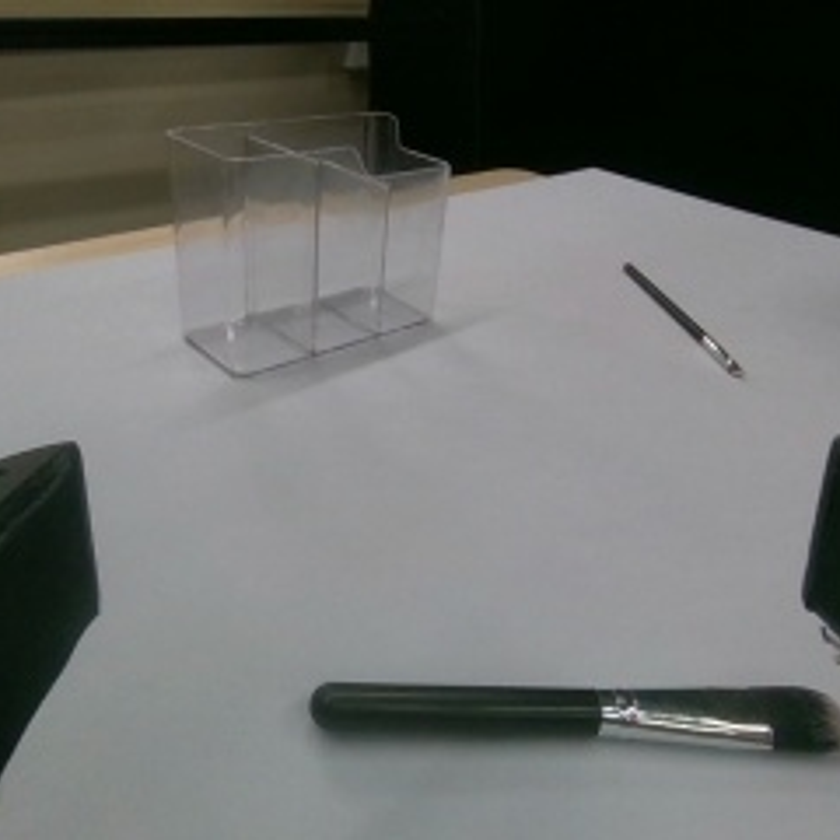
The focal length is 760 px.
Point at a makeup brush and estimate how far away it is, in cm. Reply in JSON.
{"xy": [785, 719], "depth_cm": 20.2}
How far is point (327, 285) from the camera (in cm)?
35.6
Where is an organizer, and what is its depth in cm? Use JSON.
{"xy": [309, 201], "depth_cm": 32.8}
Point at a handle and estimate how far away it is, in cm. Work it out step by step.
Pixel: (355, 708)
Edges: (312, 706), (599, 713)
Apparent span = √((599 - 312)² + (713 - 706)²) = 287 px
Physical span ≈ 7.5 cm
Distance from the camera = focal length × physical span / apparent span = 760 × 7.5 / 287 = 19.9 cm
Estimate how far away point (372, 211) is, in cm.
35.3
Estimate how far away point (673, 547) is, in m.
0.27
